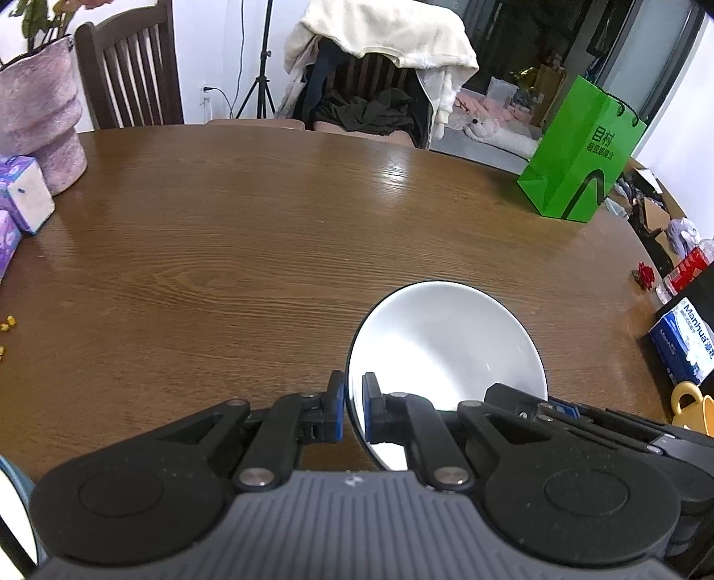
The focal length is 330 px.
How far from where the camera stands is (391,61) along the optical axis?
3.337ft

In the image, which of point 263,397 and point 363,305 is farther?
point 363,305

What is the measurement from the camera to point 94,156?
0.419 meters

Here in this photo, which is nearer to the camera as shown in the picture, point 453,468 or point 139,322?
point 453,468

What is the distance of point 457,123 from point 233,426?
3.024 meters

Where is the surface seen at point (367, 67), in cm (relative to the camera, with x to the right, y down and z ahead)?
(4.5, -86.4, 103.6)

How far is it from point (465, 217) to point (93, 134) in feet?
2.401

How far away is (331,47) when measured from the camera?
3.040 feet

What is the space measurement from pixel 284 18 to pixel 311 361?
1.580 m

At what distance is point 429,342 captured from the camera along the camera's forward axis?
195mm

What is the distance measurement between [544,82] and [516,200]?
365.0 centimetres

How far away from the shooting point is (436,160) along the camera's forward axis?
579 mm

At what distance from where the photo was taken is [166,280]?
12.73 inches

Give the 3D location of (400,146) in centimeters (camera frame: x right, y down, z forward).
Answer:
(8.4, -28.5, 57.8)

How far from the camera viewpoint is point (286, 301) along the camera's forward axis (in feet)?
1.120

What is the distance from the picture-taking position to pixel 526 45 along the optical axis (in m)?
2.600

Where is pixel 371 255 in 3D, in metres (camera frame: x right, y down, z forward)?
(0.019, -0.052, 0.403)

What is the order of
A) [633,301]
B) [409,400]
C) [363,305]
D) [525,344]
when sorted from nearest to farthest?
[409,400], [525,344], [363,305], [633,301]

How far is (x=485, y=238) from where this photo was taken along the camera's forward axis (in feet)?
1.550

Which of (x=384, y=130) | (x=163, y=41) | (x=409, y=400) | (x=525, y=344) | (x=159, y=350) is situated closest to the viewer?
(x=409, y=400)

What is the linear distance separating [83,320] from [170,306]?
4.32 inches

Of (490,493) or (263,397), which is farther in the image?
(263,397)

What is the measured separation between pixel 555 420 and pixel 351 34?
1.238 meters
